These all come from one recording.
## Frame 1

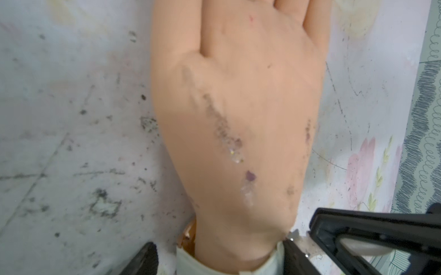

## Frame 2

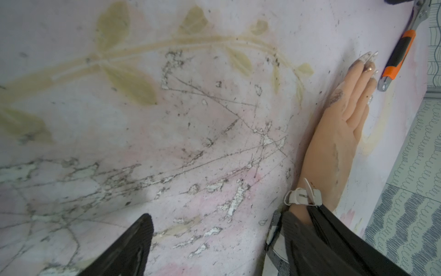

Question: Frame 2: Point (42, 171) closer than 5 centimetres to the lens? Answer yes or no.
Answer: no

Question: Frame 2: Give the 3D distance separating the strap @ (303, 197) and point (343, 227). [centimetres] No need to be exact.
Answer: around 4 centimetres

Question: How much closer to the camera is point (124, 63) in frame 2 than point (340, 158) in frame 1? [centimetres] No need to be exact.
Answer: 14 centimetres

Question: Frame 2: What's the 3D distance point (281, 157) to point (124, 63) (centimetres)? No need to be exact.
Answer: around 17 centimetres

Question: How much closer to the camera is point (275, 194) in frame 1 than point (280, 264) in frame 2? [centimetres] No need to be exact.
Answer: 9 centimetres

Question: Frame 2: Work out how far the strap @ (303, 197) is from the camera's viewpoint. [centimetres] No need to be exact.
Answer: around 17 centimetres

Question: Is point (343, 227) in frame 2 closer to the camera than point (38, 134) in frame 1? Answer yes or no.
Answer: no

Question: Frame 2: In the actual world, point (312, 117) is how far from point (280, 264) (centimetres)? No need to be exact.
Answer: around 16 centimetres

